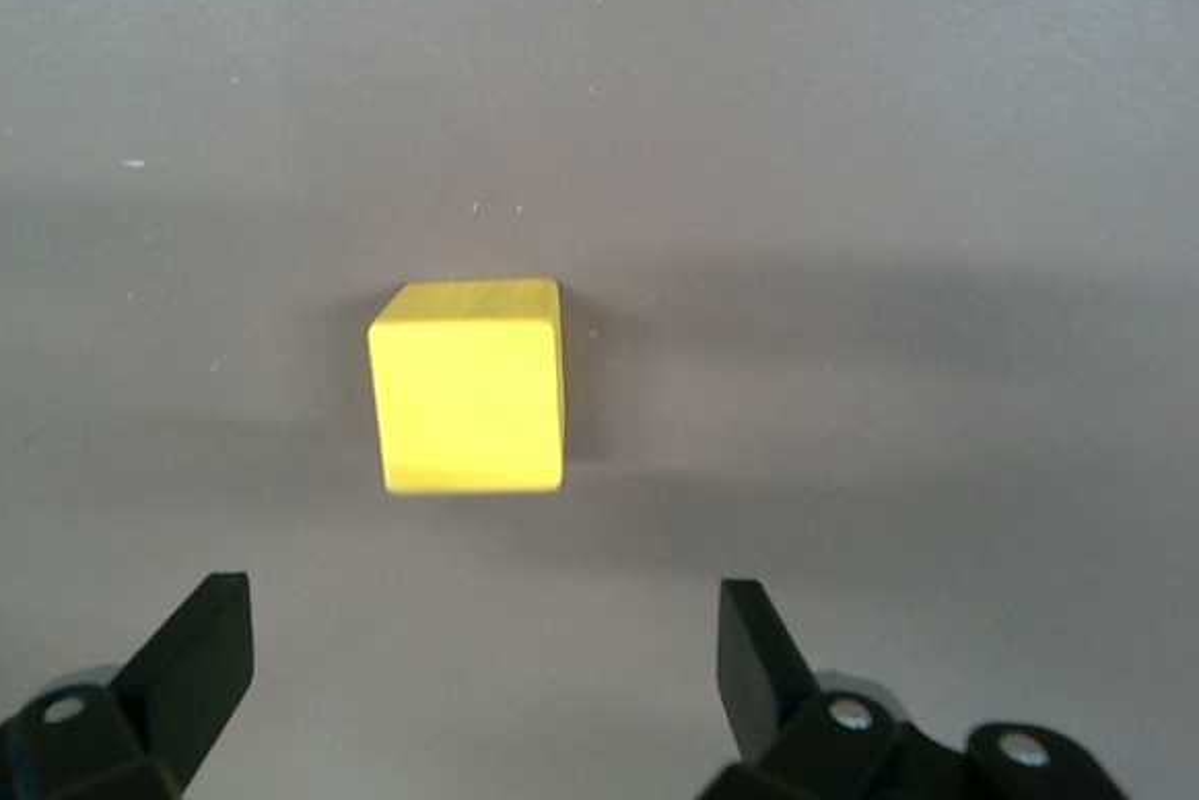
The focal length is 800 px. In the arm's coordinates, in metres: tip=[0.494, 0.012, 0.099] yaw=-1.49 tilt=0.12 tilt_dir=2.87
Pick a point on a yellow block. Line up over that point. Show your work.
Yellow block: pixel (464, 351)
Going straight down, the gripper lands at: (511, 478)
Gap right in the picture ≈ -0.012 m
Gap up in the picture ≈ 0.036 m
Picture right, in the arm's axes = (cos(yaw), sin(yaw)) = (cos(-1.49), sin(-1.49)) = (0.081, -0.997)
Picture up, in the arm's axes = (-sin(yaw), cos(yaw)) = (0.997, 0.081)
Move = gap right · picture right + gap up · picture up = -0.012 · (0.081, -0.997) + 0.036 · (0.997, 0.081) = (0.035, 0.015) m
Goal = tip + move = (0.494, 0.012) + (0.035, 0.015) = (0.529, 0.027) m
Length of the move = √(0.035² + 0.015²) = 0.038 m
Lined up to begin with (within 0.02 m)? 0.038 ≥ 0.02, so no
